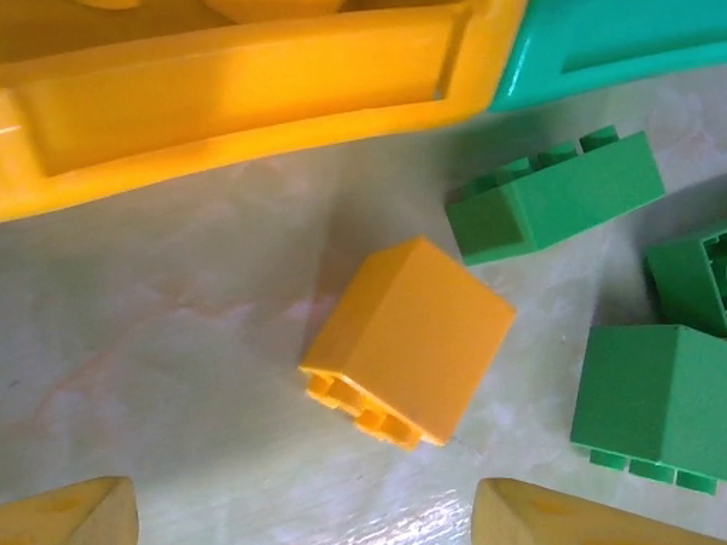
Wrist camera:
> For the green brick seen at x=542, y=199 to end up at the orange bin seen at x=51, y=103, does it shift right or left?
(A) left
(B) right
(A)
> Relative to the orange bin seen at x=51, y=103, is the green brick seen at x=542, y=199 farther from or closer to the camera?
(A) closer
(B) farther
(B)
